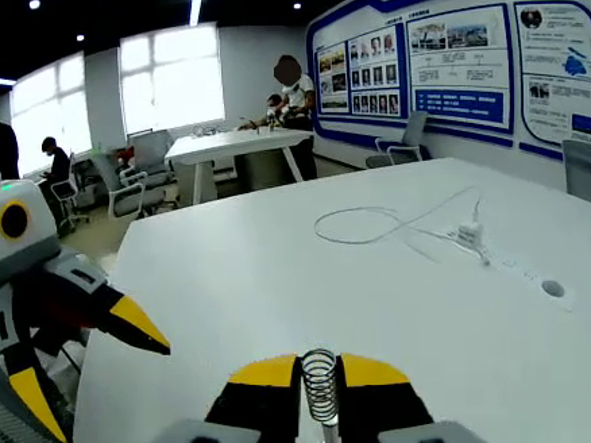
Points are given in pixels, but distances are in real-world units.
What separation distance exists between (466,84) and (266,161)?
80.06 inches

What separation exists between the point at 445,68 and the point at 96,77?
4.848 metres

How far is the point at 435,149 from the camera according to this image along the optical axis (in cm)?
249.1

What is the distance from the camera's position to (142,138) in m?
2.962

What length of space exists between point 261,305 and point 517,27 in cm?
241.6

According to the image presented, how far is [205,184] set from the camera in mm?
2464

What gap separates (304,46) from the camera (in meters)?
4.377

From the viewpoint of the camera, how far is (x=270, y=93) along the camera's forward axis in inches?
175.63

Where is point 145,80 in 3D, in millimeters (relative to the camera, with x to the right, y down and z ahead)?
(-2432, -2209, 3655)

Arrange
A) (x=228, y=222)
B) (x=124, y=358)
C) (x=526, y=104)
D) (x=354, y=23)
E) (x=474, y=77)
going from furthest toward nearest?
1. (x=354, y=23)
2. (x=474, y=77)
3. (x=526, y=104)
4. (x=228, y=222)
5. (x=124, y=358)

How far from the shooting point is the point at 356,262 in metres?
0.410

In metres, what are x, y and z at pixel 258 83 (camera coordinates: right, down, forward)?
(-0.655, -2.302, 4.333)

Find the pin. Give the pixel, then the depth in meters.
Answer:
[328,442], 0.151 meters

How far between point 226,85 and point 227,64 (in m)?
0.378

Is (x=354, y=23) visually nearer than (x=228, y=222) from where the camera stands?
No

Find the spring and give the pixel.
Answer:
[317, 386]

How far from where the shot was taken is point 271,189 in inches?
31.14

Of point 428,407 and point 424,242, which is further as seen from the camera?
point 424,242

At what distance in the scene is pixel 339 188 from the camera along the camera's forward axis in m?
0.748
